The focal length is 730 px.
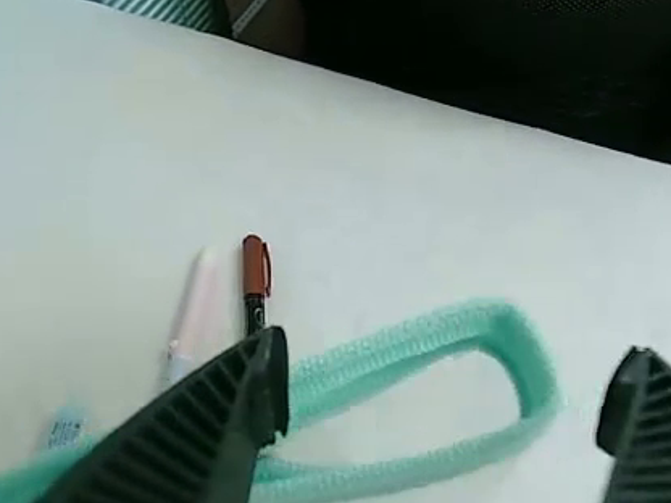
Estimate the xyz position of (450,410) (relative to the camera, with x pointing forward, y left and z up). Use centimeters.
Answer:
(39.2, -6.2, -8.6)

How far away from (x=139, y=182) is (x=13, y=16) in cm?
22.5

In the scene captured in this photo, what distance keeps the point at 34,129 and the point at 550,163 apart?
0.364 metres

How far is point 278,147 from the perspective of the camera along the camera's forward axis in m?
0.510

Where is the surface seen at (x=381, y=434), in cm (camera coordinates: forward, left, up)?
(38.5, -2.4, -9.7)

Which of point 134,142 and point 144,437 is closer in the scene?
point 144,437

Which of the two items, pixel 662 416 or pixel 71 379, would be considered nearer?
pixel 662 416

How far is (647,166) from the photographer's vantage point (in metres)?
0.495

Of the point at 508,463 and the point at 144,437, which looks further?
the point at 508,463

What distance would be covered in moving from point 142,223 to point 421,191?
0.184 meters

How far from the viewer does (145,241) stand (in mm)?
461

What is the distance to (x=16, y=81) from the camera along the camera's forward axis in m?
0.553

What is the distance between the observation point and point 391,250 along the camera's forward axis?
0.455m

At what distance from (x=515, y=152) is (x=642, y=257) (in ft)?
0.366

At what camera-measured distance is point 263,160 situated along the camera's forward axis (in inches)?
19.78

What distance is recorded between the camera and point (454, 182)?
0.488 meters

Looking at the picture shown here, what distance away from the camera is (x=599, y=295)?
43.5 centimetres

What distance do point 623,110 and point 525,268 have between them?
30.9cm

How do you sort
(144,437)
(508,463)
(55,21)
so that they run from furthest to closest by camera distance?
(55,21) → (508,463) → (144,437)

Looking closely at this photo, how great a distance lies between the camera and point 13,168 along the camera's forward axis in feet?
1.640

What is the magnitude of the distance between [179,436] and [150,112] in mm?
458

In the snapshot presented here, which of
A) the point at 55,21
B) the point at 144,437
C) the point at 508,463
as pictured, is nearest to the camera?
the point at 144,437

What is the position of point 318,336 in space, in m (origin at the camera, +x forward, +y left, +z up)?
(0.419, 0.010, -0.049)
